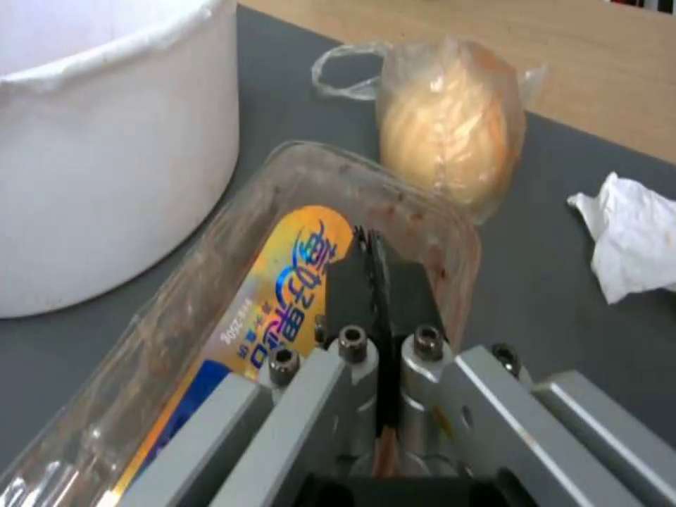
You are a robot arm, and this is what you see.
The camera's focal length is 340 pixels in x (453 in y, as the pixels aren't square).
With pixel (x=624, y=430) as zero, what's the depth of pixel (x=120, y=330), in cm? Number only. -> 11.1
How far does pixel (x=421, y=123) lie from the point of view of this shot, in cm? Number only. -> 19.7
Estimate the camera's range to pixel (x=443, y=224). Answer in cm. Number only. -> 19.7
